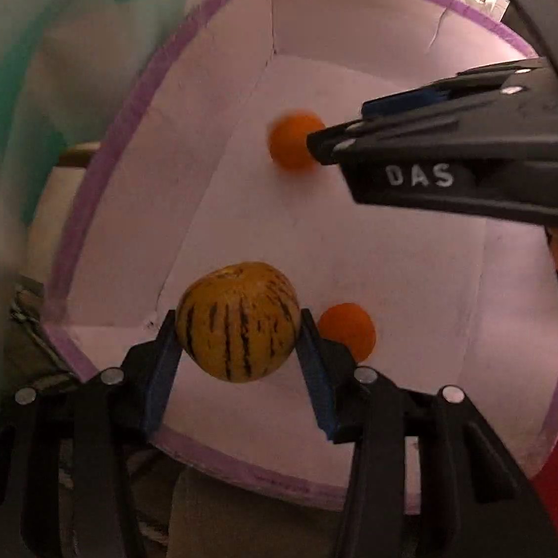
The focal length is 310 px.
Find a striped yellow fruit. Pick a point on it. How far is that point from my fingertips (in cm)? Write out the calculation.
Where the fingertips would meet: at (239, 322), depth ~ 13.1 cm
Striped yellow fruit: at (236, 320), depth ~ 9.2 cm
Forward = object depth - fingertip depth = 9.2 - 13.1 = -3.9 cm
Right of the fingertips ~ -0.1 cm
Down from the fingertips ~ -1.1 cm
Straight-line distance = sqrt(forward**2 + right**2 + down**2) = sqrt((-3.9)**2 + (-0.1)**2 + (-1.1)**2) = 4.1 cm
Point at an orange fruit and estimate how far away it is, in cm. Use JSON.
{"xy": [346, 325], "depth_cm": 18.4}
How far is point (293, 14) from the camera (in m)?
0.22
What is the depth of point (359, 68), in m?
0.25
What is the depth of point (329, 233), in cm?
21.9
